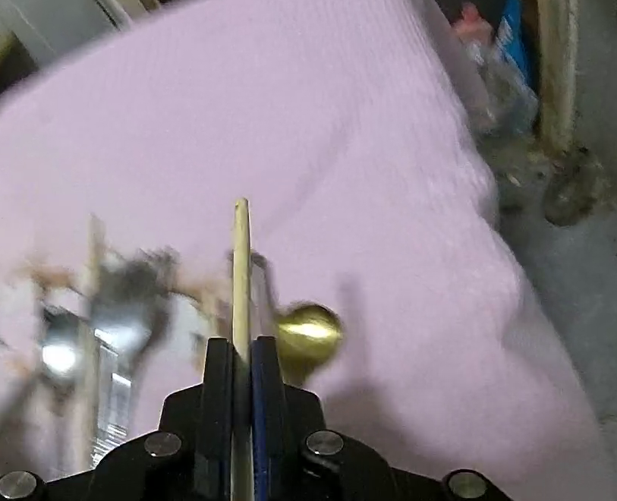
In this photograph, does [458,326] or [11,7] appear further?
[11,7]

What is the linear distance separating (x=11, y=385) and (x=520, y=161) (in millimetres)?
1096

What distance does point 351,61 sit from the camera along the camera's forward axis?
0.265 metres

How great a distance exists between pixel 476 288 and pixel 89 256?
208 millimetres

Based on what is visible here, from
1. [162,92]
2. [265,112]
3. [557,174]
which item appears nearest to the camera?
[265,112]

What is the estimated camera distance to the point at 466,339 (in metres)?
0.165

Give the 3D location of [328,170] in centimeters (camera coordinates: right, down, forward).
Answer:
(1.0, -3.9, 22.8)

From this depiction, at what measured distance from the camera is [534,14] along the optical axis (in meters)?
0.791

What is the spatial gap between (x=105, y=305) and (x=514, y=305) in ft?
0.610

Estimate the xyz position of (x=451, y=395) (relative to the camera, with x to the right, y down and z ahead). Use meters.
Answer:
(0.052, 0.051, 0.155)

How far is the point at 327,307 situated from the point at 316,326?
0.010 metres

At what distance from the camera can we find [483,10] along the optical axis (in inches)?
41.77

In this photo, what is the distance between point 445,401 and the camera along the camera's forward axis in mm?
155

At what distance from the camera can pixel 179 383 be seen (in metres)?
0.191

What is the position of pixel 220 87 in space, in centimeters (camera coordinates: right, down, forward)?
(-5.6, -10.8, 29.2)

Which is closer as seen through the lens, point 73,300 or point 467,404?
point 467,404

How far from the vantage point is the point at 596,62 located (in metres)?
0.736

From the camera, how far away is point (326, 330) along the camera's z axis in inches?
7.19

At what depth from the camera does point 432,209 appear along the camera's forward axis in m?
0.198

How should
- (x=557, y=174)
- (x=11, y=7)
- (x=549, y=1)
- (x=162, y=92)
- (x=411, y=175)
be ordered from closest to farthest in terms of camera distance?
(x=411, y=175) < (x=162, y=92) < (x=11, y=7) < (x=549, y=1) < (x=557, y=174)

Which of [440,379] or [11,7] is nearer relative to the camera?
[440,379]

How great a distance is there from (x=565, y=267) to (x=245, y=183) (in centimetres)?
86.3

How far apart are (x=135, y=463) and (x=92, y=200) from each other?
9.68 inches
